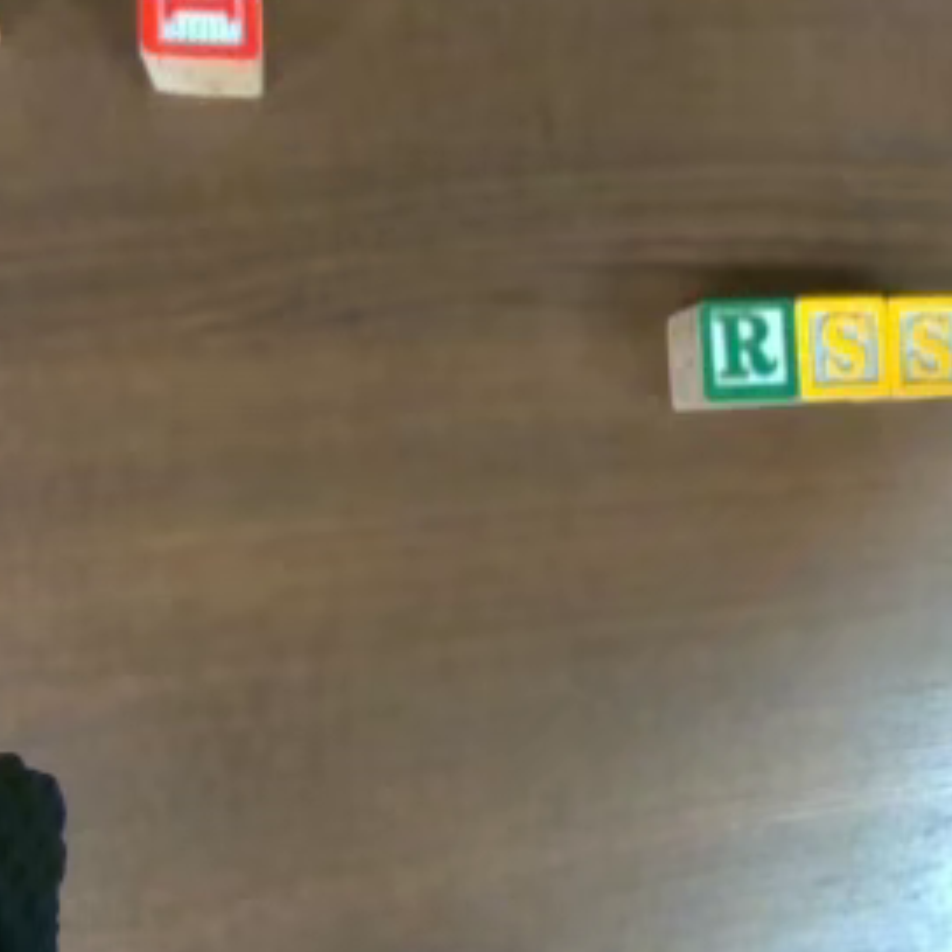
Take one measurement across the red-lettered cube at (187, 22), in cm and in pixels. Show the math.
True span ≈ 3.0 cm
Edges: (141, 22), (260, 22)
Apparent span = 260 - 141 = 119 px
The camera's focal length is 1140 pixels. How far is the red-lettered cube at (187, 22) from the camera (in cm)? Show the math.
Depth = focal length * true span / apparent span = 1140 * 3.0 / 119 = 28.7 cm
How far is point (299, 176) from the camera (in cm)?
33.5
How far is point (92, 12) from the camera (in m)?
0.323
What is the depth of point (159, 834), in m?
0.316
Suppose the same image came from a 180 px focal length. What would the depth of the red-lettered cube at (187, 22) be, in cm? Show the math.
Depth = focal length * true span / apparent span = 180 * 3.0 / 119 = 4.5 cm
